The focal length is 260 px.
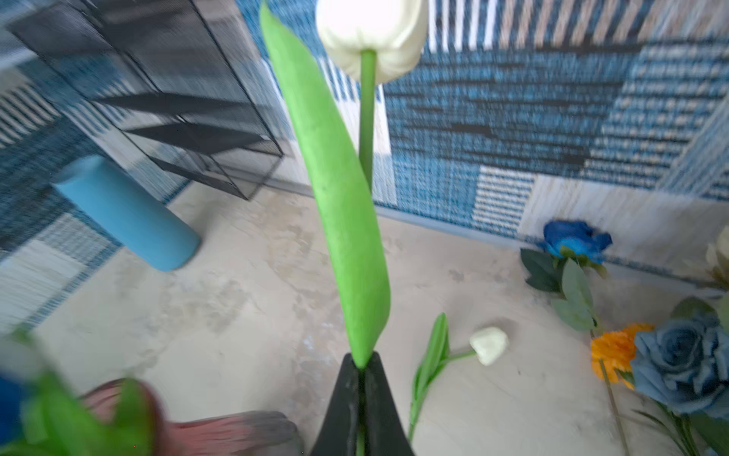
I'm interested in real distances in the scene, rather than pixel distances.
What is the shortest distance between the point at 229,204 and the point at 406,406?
1.810 feet

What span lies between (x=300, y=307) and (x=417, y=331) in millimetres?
186

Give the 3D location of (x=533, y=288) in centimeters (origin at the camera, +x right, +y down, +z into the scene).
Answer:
(23.8, 8.3, 35.3)

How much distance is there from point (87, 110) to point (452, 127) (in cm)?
77.6

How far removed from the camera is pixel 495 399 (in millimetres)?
290

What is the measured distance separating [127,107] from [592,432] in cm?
75.7

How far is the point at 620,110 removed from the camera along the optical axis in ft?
0.825

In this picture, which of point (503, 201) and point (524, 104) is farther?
point (503, 201)

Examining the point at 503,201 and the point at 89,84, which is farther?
the point at 89,84

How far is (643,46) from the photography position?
8.48 inches

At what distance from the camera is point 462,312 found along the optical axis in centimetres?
35.5

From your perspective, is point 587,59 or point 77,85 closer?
point 587,59

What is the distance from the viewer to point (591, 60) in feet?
0.776

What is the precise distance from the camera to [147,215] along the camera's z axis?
46.1 cm

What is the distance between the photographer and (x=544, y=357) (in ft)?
0.996

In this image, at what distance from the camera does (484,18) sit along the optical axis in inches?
9.89

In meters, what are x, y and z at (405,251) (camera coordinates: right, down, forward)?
(0.076, 0.042, 0.433)
